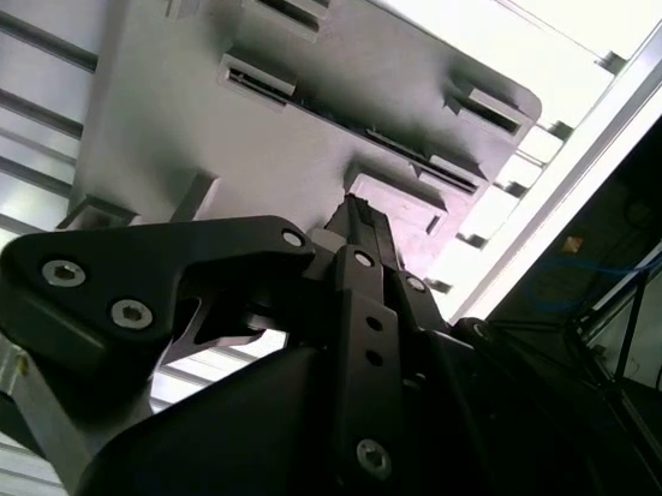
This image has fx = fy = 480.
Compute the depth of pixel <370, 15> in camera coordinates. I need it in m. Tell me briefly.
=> 0.227 m or so.
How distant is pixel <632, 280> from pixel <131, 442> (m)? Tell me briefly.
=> Straight line: 1.284 m.
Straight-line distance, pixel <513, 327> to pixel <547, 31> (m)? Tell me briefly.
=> ~1.179 m
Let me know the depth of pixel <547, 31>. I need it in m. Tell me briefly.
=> Depth: 0.236 m.
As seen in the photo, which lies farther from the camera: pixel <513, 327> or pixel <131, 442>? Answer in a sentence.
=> The farther one is pixel <513, 327>.
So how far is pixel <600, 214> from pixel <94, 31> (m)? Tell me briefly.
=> Roughly 1.233 m.
